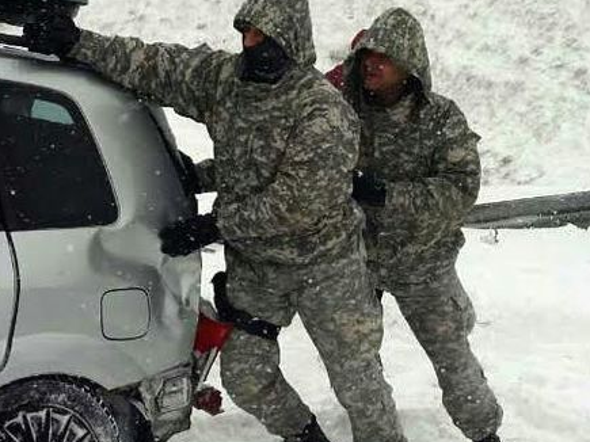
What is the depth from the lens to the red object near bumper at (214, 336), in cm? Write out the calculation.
Opposite edges: (214, 317), (203, 353)
Physical size across the view ≈ 13.2 cm
Apparent size = √((214 − 203)² + (353 − 317)²) = 38 px
Focal length ≈ 1060 px
Depth = focal length × physical size ÷ apparent size = 1060 × 13.2 ÷ 38 = 368.2 cm
